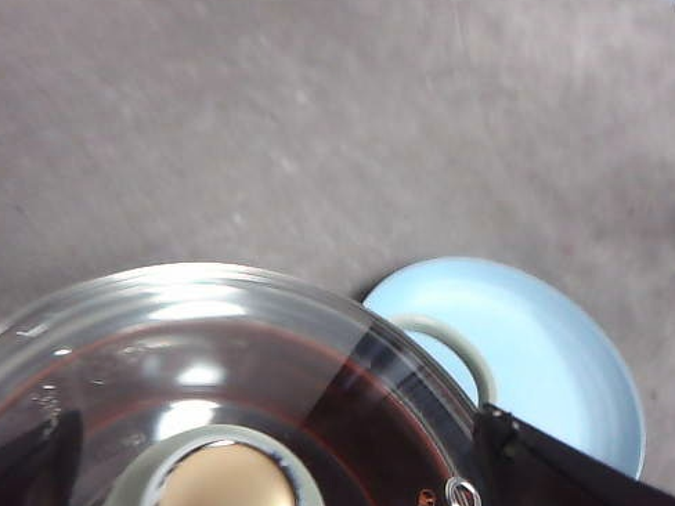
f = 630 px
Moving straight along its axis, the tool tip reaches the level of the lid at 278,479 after 4.1 cm.
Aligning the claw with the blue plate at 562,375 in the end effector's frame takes 20.1 cm right and 13.6 cm down.
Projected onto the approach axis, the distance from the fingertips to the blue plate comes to 29.0 cm.
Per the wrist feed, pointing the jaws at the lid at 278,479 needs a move down.
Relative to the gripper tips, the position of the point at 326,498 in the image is lower.
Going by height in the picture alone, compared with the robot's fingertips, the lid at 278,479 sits lower.
